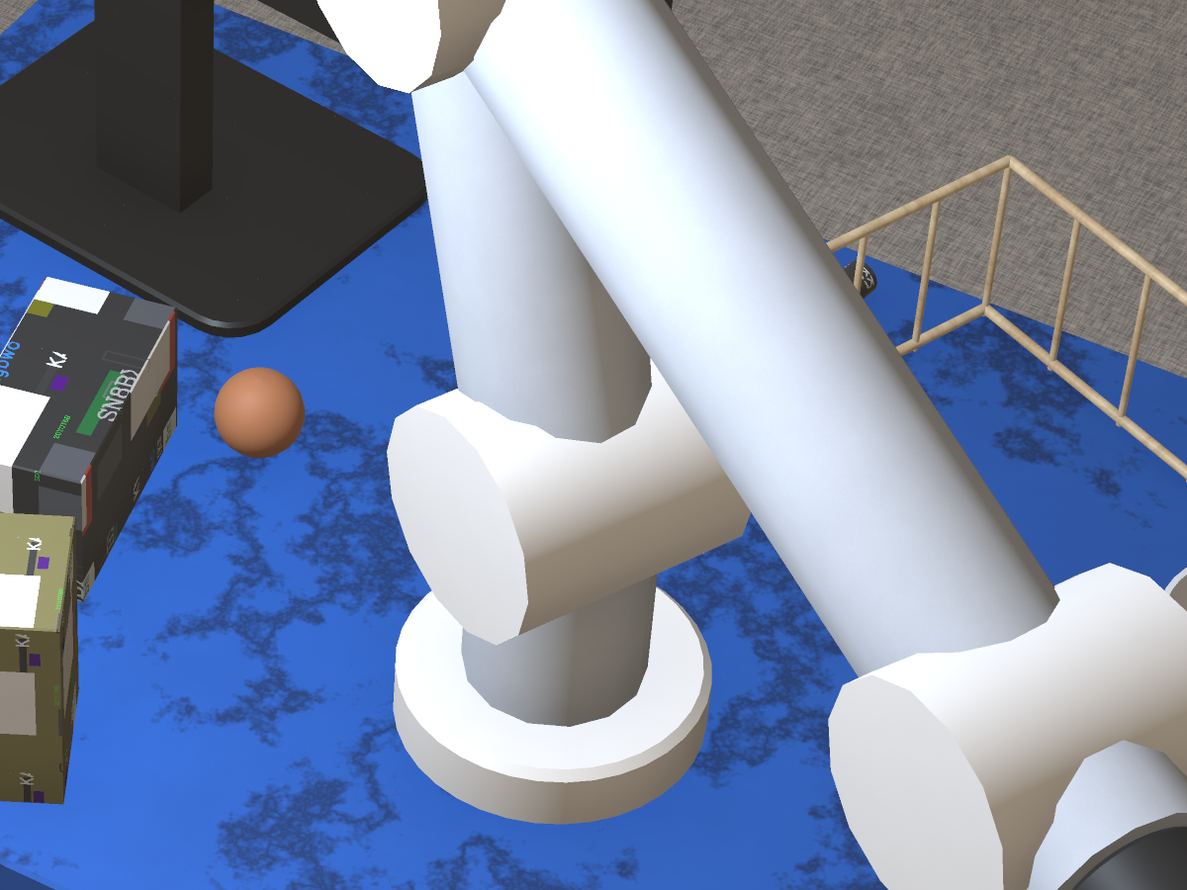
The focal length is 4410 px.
1. In the actual world, the box at (86, 410) is how far from the point at (402, 145)?
1. 33 cm 2. 59 cm 3. 19 cm 4. 11 cm
1. 33 cm
2. how far is it the point at (452, 502) to the ball at (259, 412)
1. 5 cm 2. 49 cm 3. 11 cm 4. 24 cm
4. 24 cm
3. Where along the depth axis is the ball at (259, 412), counting from the camera?
1. 378 cm 2. 206 cm 3. 1265 cm 4. 691 cm
2. 206 cm
4. What's the camera depth reading for the point at (211, 219)?
1. 220 cm 2. 469 cm
1. 220 cm
5. Where along the depth axis is the box at (86, 410), counting from the camera?
1. 200 cm 2. 94 cm 3. 424 cm 4. 44 cm
1. 200 cm
